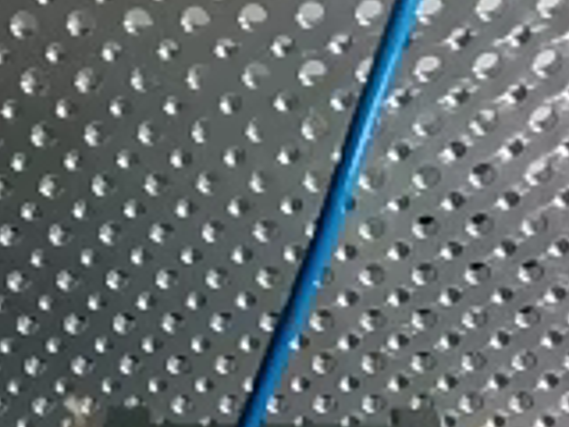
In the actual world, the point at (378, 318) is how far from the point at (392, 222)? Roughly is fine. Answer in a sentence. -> They're about 0.04 meters apart.
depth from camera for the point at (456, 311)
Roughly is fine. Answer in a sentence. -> The depth is 0.42 meters.
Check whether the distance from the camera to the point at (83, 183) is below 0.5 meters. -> yes
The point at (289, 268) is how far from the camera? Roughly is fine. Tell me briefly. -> Somewhere near 0.42 meters.
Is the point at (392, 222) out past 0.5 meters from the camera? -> no
